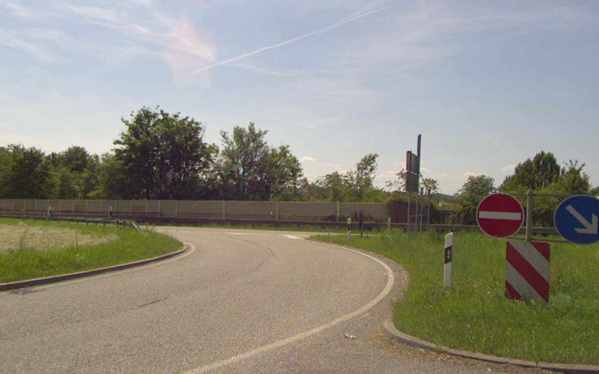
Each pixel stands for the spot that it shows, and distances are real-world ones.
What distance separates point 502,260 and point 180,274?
5948 mm

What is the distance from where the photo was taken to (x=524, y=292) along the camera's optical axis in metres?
6.91

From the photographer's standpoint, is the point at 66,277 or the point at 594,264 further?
the point at 594,264

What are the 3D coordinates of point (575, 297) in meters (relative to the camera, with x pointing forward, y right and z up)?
(6.80, 3.51, -1.37)

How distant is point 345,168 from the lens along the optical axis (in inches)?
1734

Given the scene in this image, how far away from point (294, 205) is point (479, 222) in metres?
32.3

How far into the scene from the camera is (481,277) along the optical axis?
968 cm

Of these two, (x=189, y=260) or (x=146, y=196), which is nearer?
(x=189, y=260)

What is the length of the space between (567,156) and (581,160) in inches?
35.4

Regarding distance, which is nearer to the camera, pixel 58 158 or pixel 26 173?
pixel 26 173

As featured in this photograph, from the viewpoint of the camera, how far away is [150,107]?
156ft

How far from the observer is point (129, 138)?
46.6 metres

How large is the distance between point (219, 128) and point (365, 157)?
1520 cm

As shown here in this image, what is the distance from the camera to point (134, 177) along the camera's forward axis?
151ft

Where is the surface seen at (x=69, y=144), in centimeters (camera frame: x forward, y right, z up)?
(7240, -3520, 628)

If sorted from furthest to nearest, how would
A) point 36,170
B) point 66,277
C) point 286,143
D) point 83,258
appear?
point 36,170, point 286,143, point 83,258, point 66,277

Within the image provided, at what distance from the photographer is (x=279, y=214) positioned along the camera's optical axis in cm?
3970

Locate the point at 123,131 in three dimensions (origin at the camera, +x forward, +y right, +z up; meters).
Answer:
(47.98, -17.67, 5.32)

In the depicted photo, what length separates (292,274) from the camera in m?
10.5

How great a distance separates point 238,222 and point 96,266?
30075mm

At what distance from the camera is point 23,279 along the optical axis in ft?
26.9

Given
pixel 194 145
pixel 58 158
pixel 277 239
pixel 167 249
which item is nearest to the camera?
pixel 167 249

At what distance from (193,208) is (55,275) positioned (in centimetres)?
3420
